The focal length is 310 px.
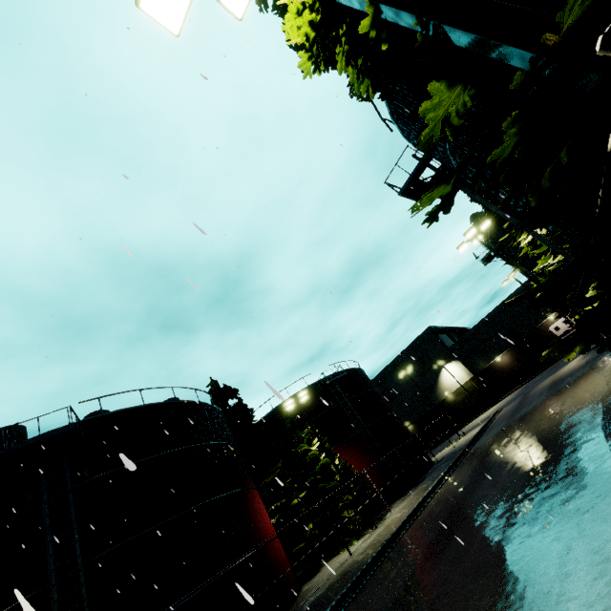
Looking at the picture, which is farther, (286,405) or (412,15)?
(286,405)

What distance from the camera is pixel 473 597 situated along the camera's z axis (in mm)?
6043

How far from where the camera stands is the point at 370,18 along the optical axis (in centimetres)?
237

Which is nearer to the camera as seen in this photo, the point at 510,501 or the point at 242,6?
the point at 242,6

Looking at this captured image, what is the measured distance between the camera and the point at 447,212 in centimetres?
386

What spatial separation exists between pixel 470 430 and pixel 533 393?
1632 cm

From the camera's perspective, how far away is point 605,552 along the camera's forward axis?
15.6ft

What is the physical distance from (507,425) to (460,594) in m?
20.4

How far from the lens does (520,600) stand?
16.6 ft

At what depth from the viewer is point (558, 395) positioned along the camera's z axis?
19.5 meters

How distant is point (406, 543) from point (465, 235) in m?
16.5

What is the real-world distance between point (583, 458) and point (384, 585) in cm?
721

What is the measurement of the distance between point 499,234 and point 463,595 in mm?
26720

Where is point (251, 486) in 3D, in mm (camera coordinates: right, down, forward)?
(-3589, 12038, 20328)

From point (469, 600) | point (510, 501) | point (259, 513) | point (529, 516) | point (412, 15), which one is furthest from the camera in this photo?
point (259, 513)

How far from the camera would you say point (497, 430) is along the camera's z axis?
23844 mm

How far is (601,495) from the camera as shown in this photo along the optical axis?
244 inches

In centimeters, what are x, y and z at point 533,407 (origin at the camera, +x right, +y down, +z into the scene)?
(1666, 744, 2236)

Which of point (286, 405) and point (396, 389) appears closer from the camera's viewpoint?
point (286, 405)

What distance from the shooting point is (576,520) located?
603 centimetres

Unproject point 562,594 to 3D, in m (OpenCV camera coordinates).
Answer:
(3.85, 4.32, 4.57)

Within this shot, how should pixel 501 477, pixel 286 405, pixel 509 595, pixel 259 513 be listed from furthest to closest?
pixel 286 405, pixel 259 513, pixel 501 477, pixel 509 595

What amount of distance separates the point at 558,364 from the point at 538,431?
116 ft
